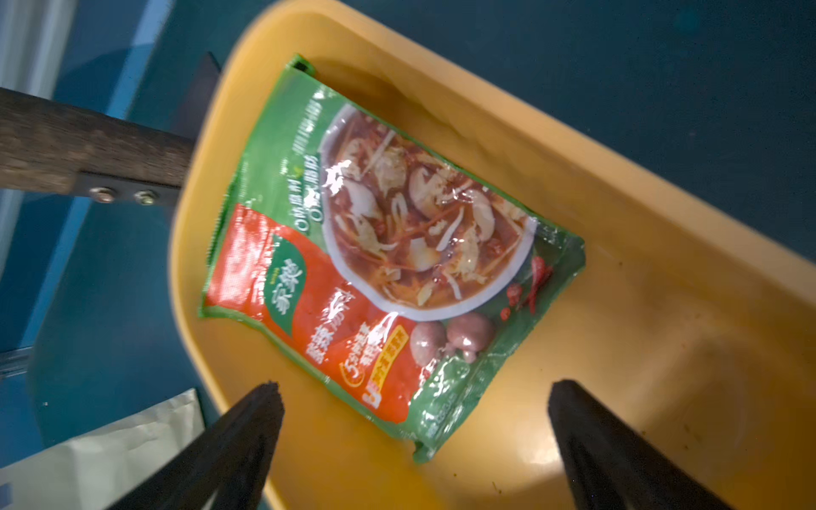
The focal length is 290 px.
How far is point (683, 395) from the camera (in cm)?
10.6
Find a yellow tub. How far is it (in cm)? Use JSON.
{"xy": [678, 328], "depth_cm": 10.8}
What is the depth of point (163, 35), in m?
0.295
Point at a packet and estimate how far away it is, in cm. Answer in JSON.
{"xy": [389, 268], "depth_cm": 12.4}
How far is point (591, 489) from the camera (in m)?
0.077
